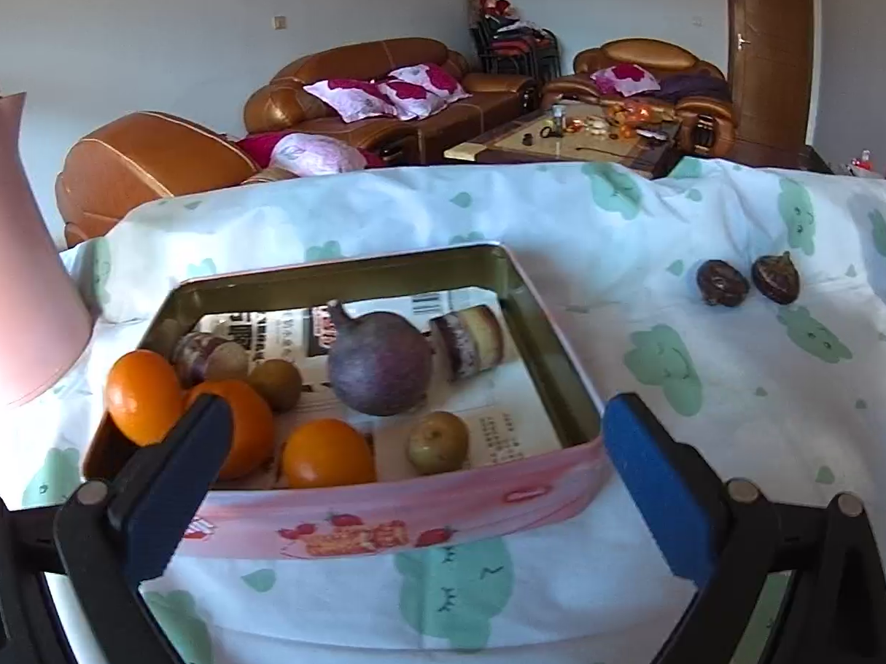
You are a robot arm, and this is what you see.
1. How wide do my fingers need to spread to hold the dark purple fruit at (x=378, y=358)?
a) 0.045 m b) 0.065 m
a
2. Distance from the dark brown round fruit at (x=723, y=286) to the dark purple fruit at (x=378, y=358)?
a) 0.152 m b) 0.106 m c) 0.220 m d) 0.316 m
c
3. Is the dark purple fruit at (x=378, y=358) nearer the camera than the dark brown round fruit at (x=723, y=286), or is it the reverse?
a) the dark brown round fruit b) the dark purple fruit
b
